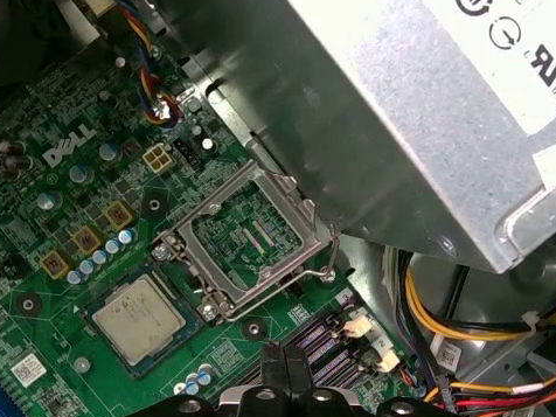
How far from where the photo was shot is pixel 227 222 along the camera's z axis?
0.720 ft

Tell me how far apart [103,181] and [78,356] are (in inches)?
3.30

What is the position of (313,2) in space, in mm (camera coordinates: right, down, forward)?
(6, -35, 79)

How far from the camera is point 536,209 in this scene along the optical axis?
0.269ft

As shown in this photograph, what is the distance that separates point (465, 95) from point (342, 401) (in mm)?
80

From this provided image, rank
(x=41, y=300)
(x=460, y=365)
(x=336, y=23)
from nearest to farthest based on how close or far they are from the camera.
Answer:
(x=336, y=23)
(x=41, y=300)
(x=460, y=365)

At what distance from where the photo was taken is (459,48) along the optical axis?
0.081 metres

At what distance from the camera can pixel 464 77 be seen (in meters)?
0.081

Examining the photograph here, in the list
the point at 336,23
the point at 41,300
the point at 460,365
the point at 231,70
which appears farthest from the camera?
the point at 460,365

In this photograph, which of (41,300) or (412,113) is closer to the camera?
(412,113)

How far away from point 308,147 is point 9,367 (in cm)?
17.8

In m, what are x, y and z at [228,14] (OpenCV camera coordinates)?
(-0.013, -0.049, 0.118)

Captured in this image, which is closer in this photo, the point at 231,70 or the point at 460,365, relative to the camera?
the point at 231,70

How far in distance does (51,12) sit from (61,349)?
15.5cm

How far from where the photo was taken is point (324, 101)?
99mm

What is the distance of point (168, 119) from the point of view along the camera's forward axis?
0.214 metres

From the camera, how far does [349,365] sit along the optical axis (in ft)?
0.718

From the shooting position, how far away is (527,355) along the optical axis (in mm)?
236

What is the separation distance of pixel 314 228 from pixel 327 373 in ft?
0.243

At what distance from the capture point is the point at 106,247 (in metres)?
0.206

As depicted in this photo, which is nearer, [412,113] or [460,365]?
[412,113]

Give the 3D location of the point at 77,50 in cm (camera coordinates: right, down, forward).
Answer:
(-8.1, -6.3, 18.4)

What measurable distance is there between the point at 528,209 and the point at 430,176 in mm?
18
